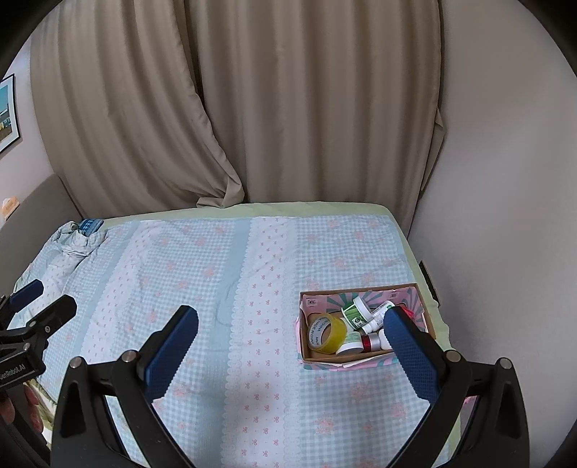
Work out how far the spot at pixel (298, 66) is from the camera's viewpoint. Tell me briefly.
The z-distance from the camera to the spot at pixel (298, 66) is 58.0 centimeters.
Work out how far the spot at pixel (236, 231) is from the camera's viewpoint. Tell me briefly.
The z-distance from the camera to the spot at pixel (236, 231) is 82.0 centimeters.
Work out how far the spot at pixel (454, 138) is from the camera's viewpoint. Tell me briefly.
The z-distance from the camera to the spot at pixel (454, 138) is 55.5 centimeters.
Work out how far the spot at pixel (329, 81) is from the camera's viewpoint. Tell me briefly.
The z-distance from the camera to the spot at pixel (329, 81) is 63.6 centimeters.
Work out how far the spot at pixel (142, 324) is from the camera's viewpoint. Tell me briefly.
The z-distance from the camera to the spot at pixel (142, 324) is 55.1 centimeters.
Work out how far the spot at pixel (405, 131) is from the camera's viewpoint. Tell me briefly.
The z-distance from the camera to the spot at pixel (405, 131) is 71.3 centimeters.
